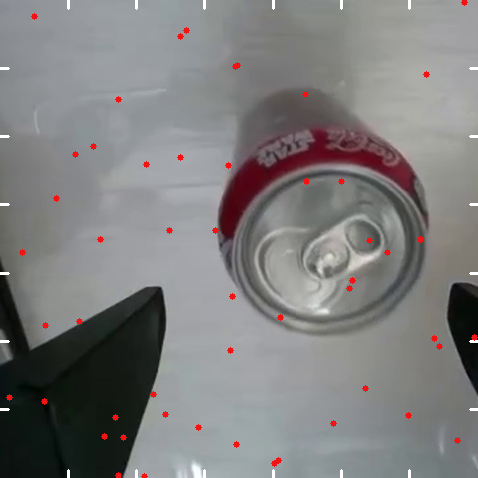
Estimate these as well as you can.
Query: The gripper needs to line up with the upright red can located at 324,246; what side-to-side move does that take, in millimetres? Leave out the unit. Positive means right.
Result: 7
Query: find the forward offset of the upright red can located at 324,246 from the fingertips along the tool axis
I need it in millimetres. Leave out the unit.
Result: 24
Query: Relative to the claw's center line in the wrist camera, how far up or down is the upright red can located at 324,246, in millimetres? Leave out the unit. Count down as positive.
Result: -9
